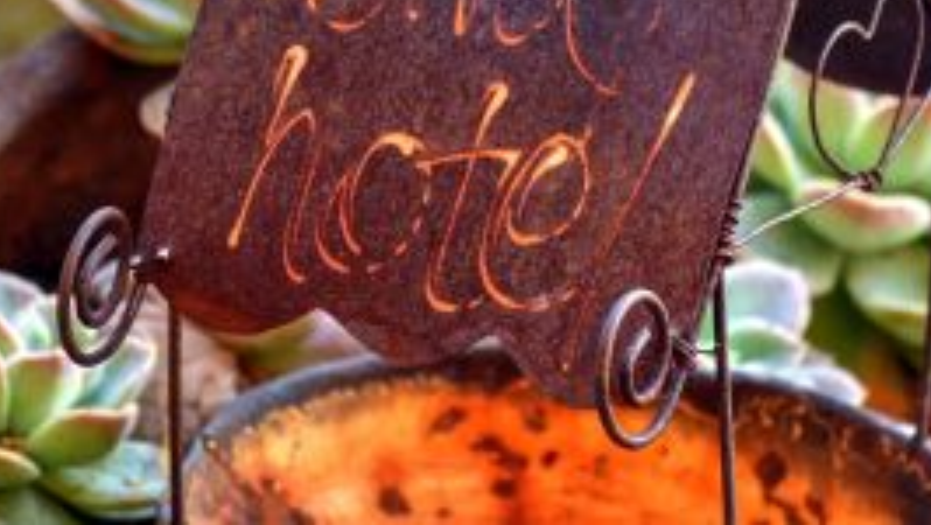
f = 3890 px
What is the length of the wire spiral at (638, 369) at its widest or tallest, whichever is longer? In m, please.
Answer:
0.039m
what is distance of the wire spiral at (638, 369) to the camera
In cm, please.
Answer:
100.7cm
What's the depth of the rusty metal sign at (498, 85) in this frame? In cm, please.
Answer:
104.2cm
